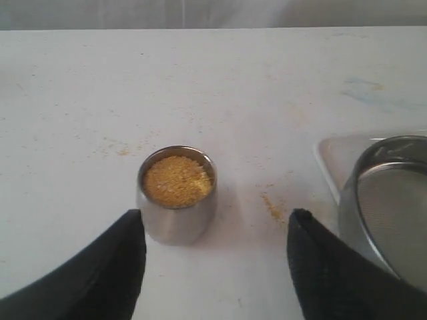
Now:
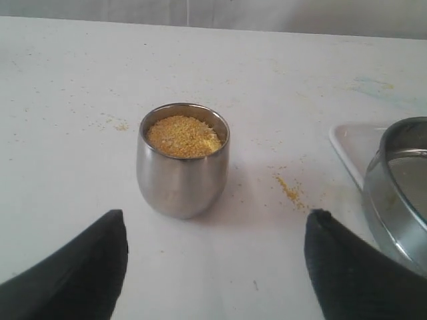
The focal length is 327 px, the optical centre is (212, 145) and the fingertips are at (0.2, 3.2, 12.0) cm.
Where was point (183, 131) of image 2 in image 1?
[176, 174]
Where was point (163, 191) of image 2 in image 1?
[160, 231]
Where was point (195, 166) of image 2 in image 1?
[186, 212]
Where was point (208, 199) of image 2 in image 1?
[199, 232]
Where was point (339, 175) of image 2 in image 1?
[319, 191]
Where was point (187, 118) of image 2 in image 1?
[179, 158]
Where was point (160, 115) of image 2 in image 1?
[156, 158]
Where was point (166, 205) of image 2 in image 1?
[163, 239]
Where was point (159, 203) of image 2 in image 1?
[157, 237]
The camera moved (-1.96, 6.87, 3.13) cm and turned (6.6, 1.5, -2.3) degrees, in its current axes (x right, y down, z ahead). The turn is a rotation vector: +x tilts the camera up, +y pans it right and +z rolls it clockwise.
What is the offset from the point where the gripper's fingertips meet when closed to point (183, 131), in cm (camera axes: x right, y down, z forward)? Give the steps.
In image 1: (176, 174)
Lens distortion: small
Without the rotation = (176, 174) rotated by (-6.6, -1.5, 2.3) degrees = (165, 211)
Shift in y = 211 − 131 = 80 px
Pixels from centre = 211 − 145 = 66 px
Depth = (focal length × move down − pixels from centre × move ahead) / shift = (327 × 6.87 − 66 × 3.13) / 80 = (2246.49 − 206.58) / 80 = 2039.91 / 80 = 25.5 cm
Right of the camera = (x − centre x) × depth / focal length = (183 − 212) × 25.5 / 327 = -2.3 cm
Down from the camera = (y − centre y) × depth / focal length = (131 − 145) × 25.5 / 327 = -1.1 cm
Offset = (right, down, depth) − fingertips = (-2.3, -1.1, 25.5) − (0.2, 3.2, 12.0) = (-2.5, -4.3, 13.5) cm
Between the fingers? no
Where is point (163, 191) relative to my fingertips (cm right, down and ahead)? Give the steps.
In image 1: (160, 231)
Lens distortion: small
Without the rotation = (160, 231) rotated by (-6.6, -1.5, 2.3) degrees = (145, 271)
Shift in y = 271 − 191 = 80 px
Pixels from centre = 271 − 145 = 126 px
Depth = (focal length × move down − pixels from centre × move ahead) / shift = (327 × 6.87 − 126 × 3.13) / 80 = (2246.49 − 394.38) / 80 = 1852.11 / 80 = 23.2 cm
Right of the camera = (x − centre x) × depth / focal length = (163 − 212) × 23.2 / 327 = -3.5 cm
Down from the camera = (y − centre y) × depth / focal length = (191 − 145) × 23.2 / 327 = 3.3 cm
Offset = (right, down, depth) − fingertips = (-3.5, 3.3, 23.2) − (0.2, 3.2, 12.0) = (-3.7, 0.1, 11.2) cm
Between the fingers? no
